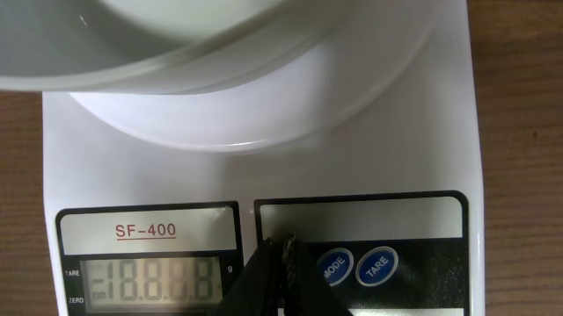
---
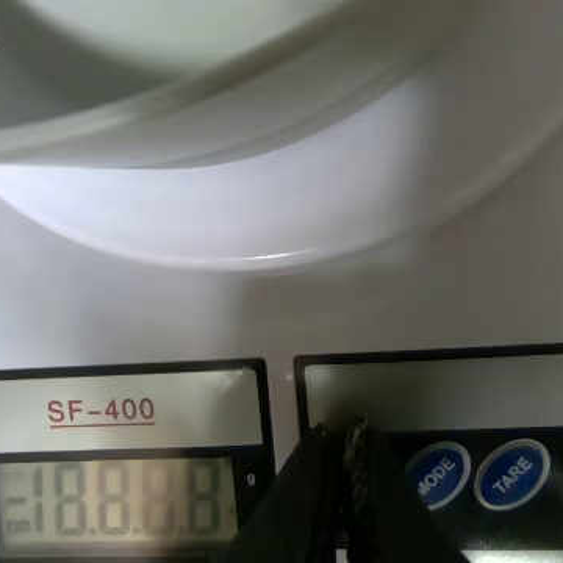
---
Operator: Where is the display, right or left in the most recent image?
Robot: left
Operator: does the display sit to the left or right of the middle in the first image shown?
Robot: left
